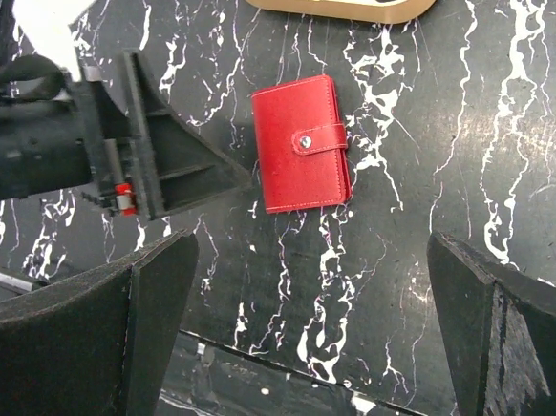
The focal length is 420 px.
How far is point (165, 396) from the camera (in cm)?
41.1
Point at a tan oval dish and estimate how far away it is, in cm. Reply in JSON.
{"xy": [343, 1], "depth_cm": 30.7}
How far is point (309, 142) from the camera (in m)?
0.331
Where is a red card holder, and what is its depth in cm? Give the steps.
Pixel: (301, 134)
Endpoints: (294, 81), (310, 207)
Size in pixels = sqrt((310 - 294)**2 + (207 - 81)**2) = 127 px
Physical size ~ 10.4 cm
Depth = focal length * physical size / size in pixels = 420 * 10.4 / 127 = 34.4 cm
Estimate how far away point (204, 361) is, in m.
0.397
